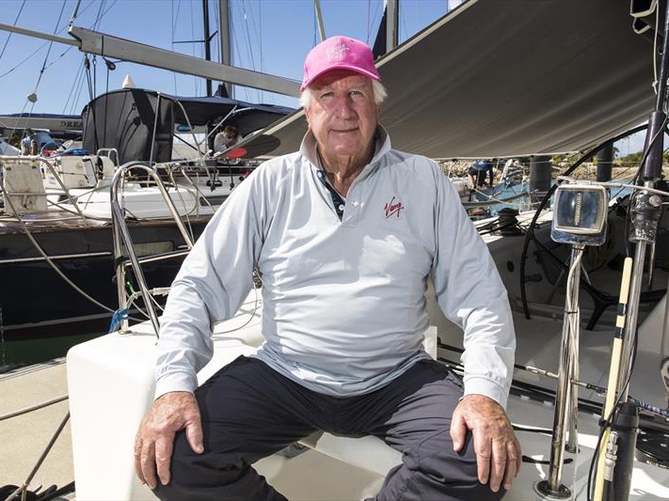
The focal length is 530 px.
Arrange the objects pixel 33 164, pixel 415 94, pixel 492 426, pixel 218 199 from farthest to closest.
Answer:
pixel 218 199
pixel 33 164
pixel 415 94
pixel 492 426

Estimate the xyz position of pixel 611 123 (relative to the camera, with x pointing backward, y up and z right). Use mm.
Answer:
(-4322, 1044, 2275)

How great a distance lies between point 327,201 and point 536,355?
161cm

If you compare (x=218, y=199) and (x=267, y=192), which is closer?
(x=267, y=192)

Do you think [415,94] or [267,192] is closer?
[267,192]

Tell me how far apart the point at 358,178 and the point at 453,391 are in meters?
0.73

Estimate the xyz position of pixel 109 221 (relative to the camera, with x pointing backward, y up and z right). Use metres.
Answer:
(-6.82, 0.37, -2.89)

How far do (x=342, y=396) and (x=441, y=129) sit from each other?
7.78 feet

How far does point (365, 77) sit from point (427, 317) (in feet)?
2.74

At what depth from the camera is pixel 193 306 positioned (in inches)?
63.3

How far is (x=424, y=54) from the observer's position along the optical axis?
238cm

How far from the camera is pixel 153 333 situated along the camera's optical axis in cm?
208

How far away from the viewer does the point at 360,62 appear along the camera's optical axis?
1.75 m

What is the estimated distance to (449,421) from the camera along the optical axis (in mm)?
1395

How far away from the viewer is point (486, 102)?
3.06m

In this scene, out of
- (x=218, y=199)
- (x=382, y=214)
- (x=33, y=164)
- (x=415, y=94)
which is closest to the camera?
(x=382, y=214)

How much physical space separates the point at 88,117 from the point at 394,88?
328 inches

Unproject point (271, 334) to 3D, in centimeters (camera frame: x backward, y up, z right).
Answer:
(-172, -27, -20)

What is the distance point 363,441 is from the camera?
1578 mm

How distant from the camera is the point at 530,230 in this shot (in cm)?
329

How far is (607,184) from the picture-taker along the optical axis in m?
1.18

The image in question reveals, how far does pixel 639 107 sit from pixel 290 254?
11.0 ft

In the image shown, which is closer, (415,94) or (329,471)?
(329,471)
